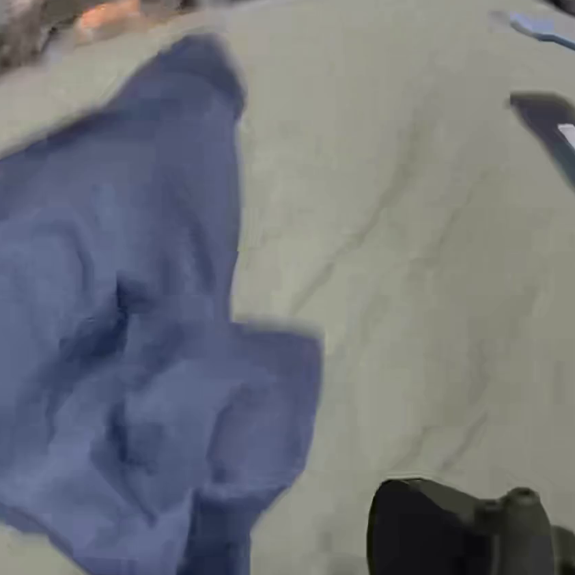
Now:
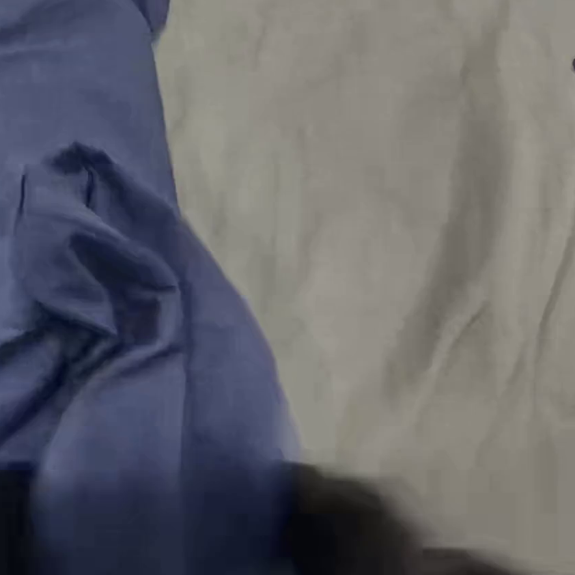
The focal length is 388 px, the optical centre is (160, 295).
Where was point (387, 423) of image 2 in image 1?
[350, 290]
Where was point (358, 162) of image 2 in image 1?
[337, 196]
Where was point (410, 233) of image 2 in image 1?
[362, 219]
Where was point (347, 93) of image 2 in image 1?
[336, 167]
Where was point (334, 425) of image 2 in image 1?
[323, 292]
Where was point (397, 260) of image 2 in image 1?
[354, 230]
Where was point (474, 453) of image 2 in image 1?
[404, 300]
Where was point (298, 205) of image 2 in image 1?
[306, 216]
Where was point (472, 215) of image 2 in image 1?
[399, 207]
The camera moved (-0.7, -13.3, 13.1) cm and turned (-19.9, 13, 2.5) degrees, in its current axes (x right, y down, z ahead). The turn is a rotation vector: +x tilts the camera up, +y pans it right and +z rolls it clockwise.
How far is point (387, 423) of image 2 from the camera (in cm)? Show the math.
Match in image 1: (350, 290)
Lens distortion: too large to triangulate
Depth by eye ≈ 10.9 cm
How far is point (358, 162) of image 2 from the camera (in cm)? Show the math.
Match in image 1: (337, 196)
Lens distortion: too large to triangulate
Depth by eye ≈ 14.4 cm
